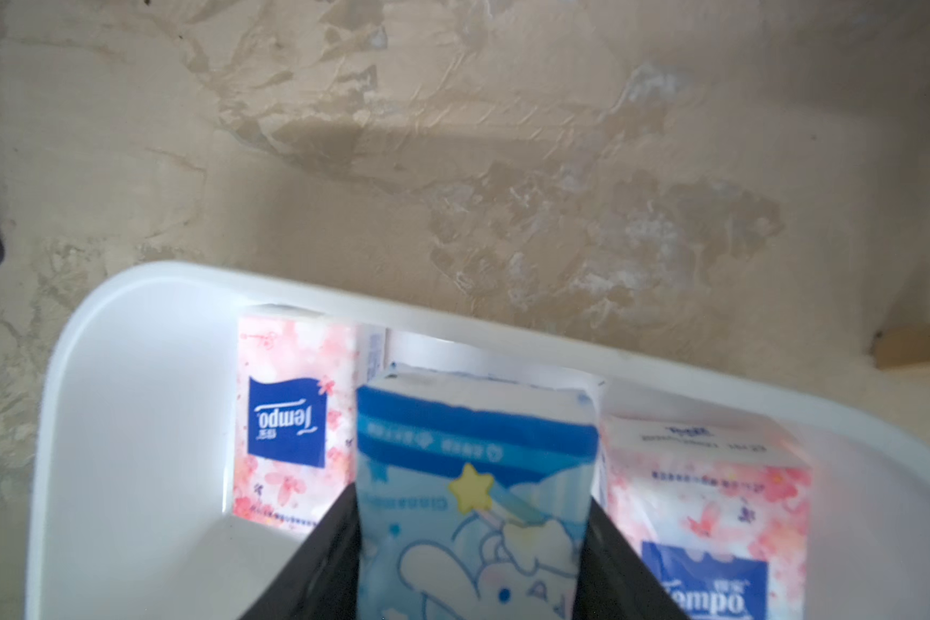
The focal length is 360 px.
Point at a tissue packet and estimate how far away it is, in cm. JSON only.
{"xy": [476, 454], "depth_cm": 7.0}
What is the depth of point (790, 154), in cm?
12.7
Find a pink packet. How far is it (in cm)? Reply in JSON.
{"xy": [307, 358], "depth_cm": 13.0}
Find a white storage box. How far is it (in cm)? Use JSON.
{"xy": [143, 550], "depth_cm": 14.3}
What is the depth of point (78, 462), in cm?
12.1
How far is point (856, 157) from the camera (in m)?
0.123
